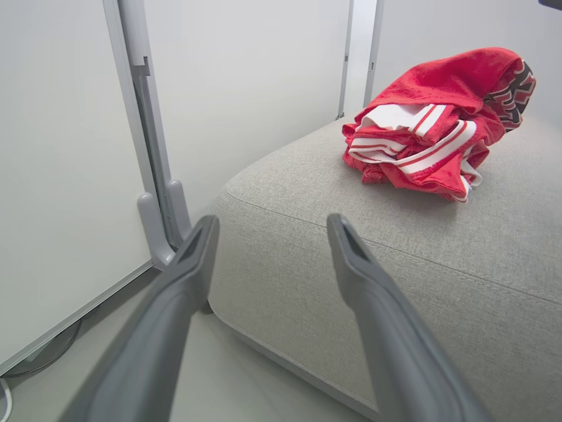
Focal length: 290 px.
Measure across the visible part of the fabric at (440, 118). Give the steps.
Real size ~ 14.1 cm
Edge pixels: (403, 75), (480, 163)
Size in pixels = sqrt((480 - 403)**2 + (163 - 75)**2) = 117 px
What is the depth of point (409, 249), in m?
0.28
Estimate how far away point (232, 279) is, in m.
0.41
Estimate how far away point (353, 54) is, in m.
1.29
